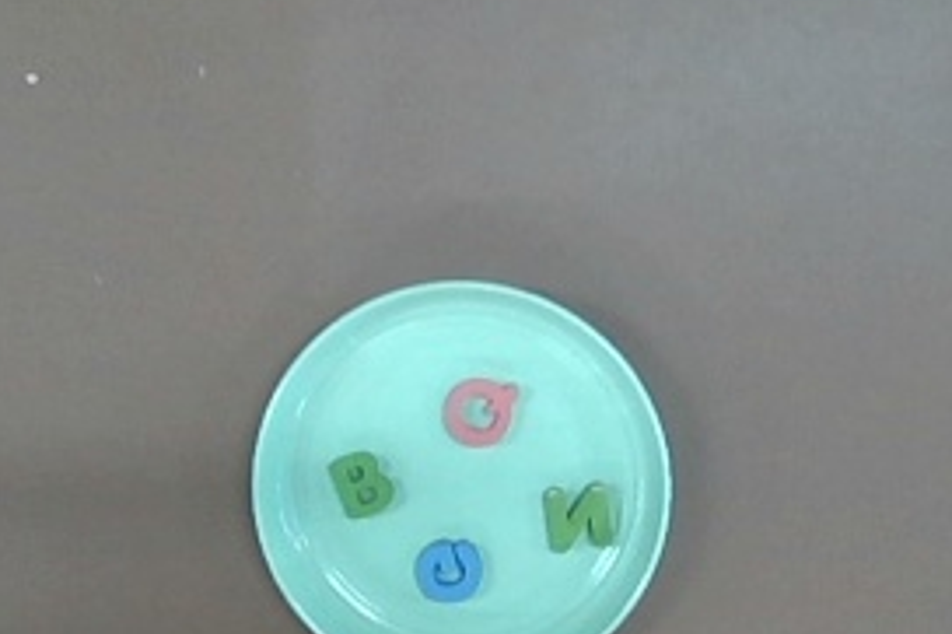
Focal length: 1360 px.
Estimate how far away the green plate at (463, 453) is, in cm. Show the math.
Actual size ≈ 19.8 cm
Opposite edges: (253, 488), (670, 488)
Size in the image = 670 − 253 = 417 px
Distance from the camera = focal length × actual size / size in the image = 1360 × 19.8 / 417 = 64.6 cm
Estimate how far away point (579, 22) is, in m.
0.622
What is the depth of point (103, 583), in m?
0.684
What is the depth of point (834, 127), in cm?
62.7
